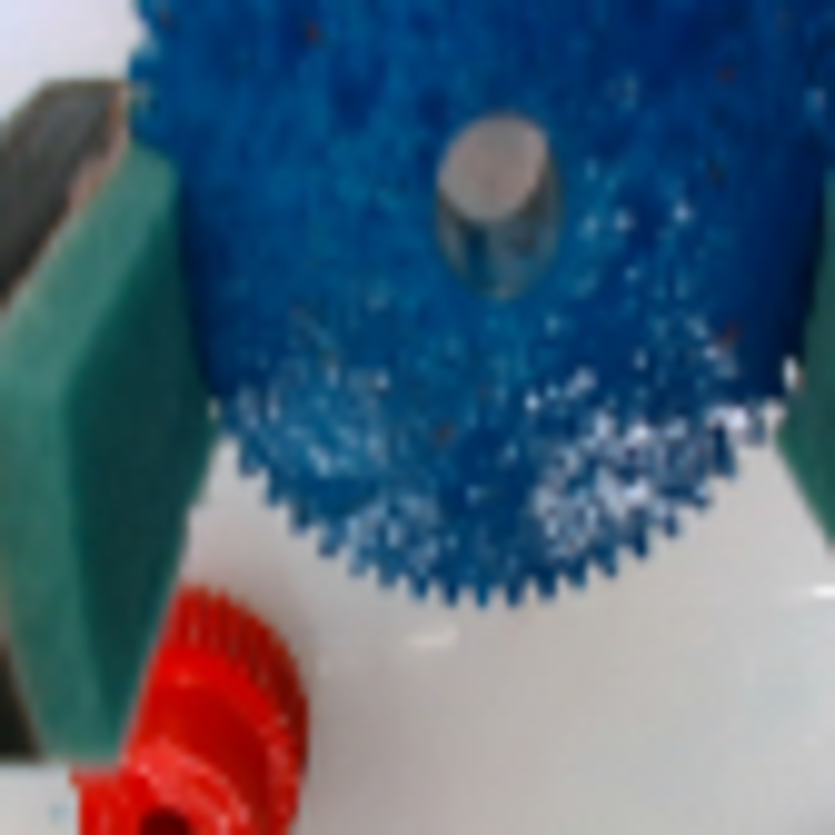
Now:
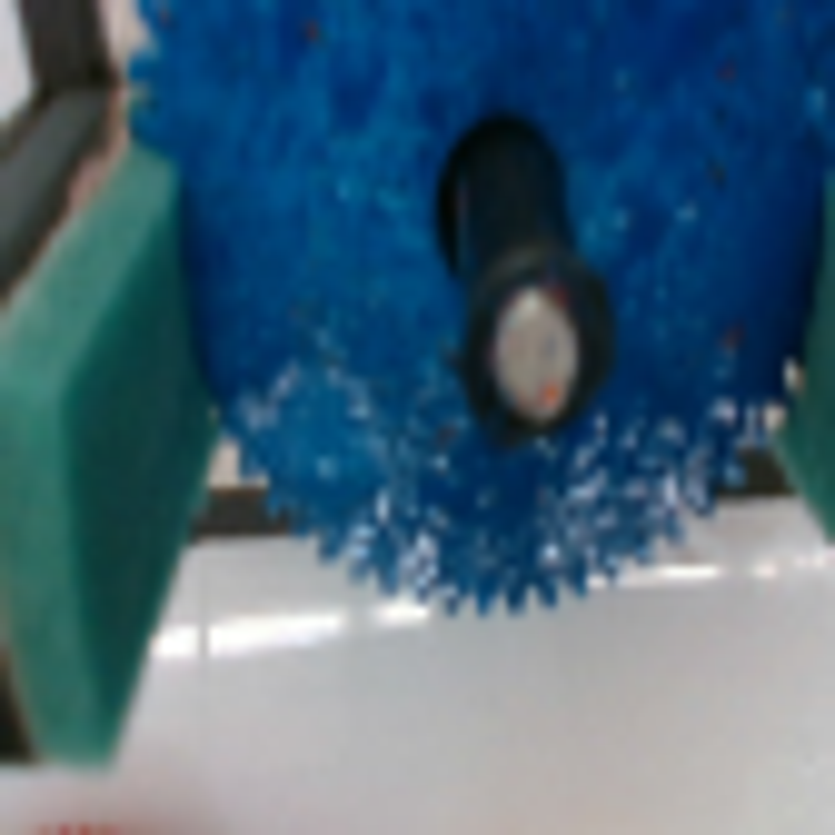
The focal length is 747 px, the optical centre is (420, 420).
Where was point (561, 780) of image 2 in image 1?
[572, 816]
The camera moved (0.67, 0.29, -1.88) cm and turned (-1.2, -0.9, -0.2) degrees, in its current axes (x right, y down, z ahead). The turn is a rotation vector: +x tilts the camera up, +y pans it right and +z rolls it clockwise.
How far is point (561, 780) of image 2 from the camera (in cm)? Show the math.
In image 1: (572, 816)
Lens distortion: too large to triangulate
Estimated depth ≈ 37.2 cm
